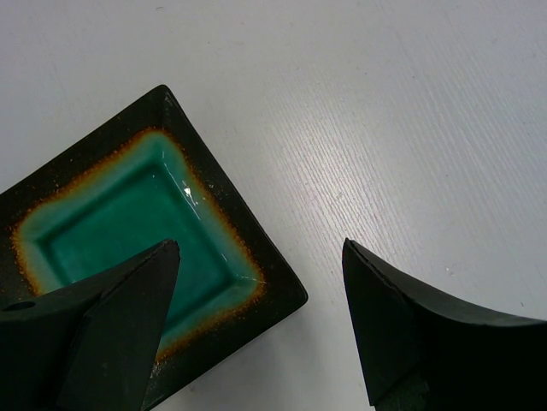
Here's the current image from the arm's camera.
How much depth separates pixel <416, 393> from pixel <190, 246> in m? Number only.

0.195

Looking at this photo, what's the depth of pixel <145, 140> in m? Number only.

0.272

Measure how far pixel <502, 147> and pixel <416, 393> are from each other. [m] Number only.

0.260

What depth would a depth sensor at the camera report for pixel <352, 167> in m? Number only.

0.270

